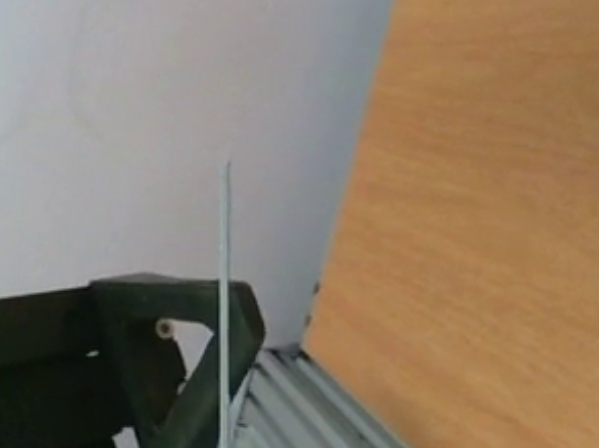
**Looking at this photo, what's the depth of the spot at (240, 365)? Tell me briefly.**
Estimated at 20.1 centimeters.

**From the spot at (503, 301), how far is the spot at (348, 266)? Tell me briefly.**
Roughly 18.4 centimeters.

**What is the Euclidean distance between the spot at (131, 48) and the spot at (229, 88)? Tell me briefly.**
Straight line: 8.7 centimeters.

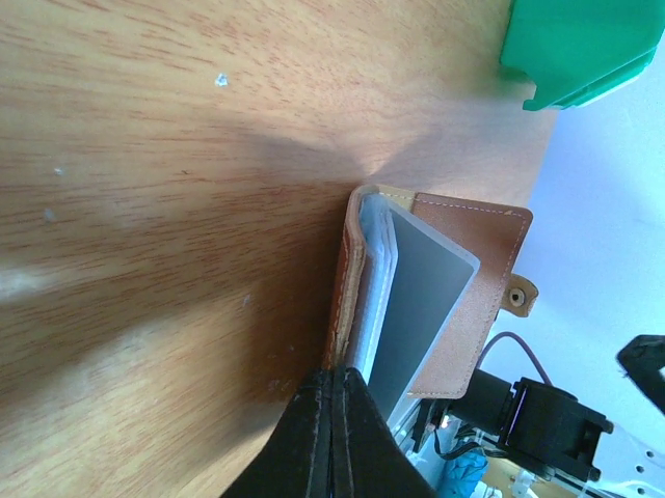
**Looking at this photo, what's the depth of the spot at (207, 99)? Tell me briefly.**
Estimated at 8.7 centimeters.

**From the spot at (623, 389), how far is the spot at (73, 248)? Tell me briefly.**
Roughly 83.3 centimeters.

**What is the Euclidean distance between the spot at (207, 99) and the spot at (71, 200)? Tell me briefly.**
Straight line: 3.4 centimeters.

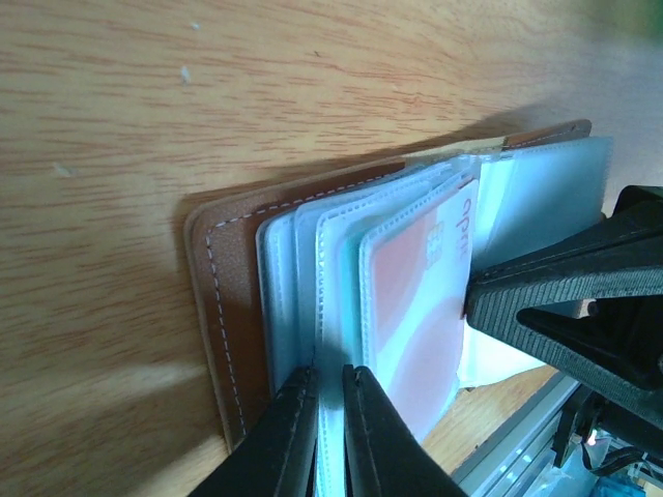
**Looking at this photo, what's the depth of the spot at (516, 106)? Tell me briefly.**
Estimated at 14.1 centimeters.

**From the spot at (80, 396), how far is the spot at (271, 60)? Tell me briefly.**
Roughly 6.8 centimeters.

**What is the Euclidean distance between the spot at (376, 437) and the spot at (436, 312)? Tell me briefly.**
Straight line: 6.0 centimeters.

